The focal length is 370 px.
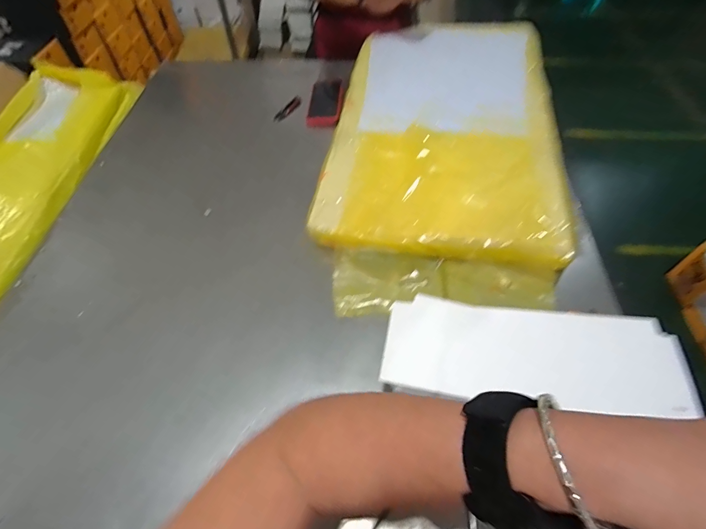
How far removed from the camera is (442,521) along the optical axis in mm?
448

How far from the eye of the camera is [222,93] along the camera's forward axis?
99.8cm

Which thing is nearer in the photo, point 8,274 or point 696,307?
point 696,307

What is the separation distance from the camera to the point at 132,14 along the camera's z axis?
2.165 metres

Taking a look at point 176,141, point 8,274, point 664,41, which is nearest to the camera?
point 8,274

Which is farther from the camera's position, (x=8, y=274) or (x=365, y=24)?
(x=365, y=24)

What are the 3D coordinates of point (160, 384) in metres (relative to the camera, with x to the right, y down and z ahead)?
(-0.290, 0.180, 0.561)

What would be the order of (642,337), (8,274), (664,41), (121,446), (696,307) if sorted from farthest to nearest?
(664,41)
(8,274)
(696,307)
(121,446)
(642,337)

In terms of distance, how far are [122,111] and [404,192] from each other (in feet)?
2.723

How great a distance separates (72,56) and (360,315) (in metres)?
2.073

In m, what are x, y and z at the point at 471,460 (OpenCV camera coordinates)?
(0.056, 0.092, 0.175)

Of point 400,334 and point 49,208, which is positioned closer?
point 400,334

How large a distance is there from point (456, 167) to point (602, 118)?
0.914m

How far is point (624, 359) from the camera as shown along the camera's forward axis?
1.426ft

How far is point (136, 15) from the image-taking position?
2.193 m

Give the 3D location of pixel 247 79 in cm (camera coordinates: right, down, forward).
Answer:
(-28.7, -50.1, 101.2)

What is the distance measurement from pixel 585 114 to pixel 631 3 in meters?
0.706

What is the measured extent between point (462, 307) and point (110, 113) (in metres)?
1.028

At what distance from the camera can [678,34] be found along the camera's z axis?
1.511 metres

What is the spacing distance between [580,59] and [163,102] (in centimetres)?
130.3

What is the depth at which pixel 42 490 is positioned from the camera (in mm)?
499

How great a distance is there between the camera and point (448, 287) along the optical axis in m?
0.629

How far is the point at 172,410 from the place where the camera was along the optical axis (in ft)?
1.812
